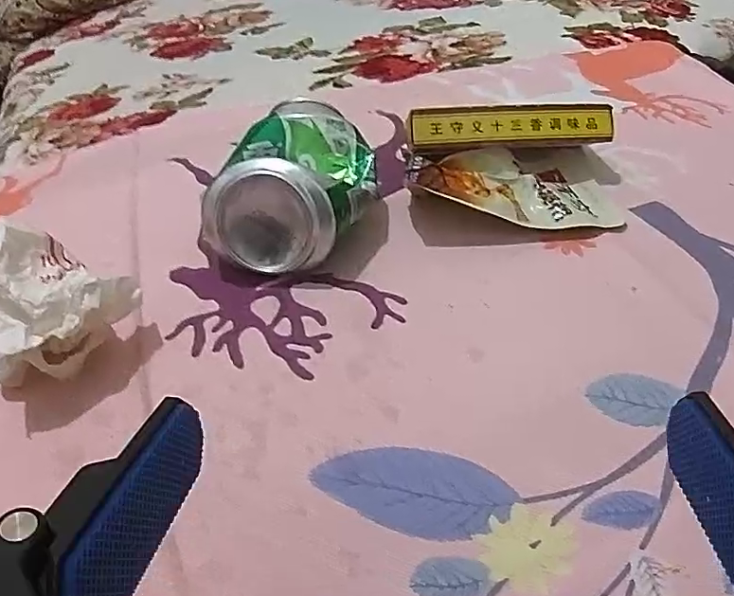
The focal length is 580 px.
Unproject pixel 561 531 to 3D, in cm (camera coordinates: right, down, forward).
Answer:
(6.6, 8.3, 18.5)

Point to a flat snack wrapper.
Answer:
(521, 198)

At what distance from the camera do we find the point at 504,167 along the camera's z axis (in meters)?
0.332

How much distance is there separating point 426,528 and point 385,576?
0.023m

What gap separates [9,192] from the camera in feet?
1.364

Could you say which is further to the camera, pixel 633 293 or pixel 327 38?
pixel 327 38

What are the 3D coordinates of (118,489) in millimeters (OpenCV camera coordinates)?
(-41, 32, 86)

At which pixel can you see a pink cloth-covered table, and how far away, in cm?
(474, 369), 24.3 cm

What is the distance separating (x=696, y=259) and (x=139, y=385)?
28.9 centimetres

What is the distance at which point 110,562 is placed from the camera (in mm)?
77

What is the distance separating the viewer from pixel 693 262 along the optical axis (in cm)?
27.7

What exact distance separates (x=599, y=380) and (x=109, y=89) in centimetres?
75.8

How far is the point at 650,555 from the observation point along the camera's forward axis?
0.172 metres

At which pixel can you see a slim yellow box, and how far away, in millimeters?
(511, 127), 322 millimeters

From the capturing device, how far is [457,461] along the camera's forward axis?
21.1 cm

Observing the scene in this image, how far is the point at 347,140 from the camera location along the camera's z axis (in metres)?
0.318

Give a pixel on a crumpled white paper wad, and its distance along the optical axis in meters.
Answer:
(43, 302), 0.224 meters

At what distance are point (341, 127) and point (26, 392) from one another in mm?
221

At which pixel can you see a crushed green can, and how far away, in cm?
(289,198), 26.7 cm

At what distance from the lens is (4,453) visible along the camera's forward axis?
222 millimetres

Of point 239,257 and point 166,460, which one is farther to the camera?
point 239,257
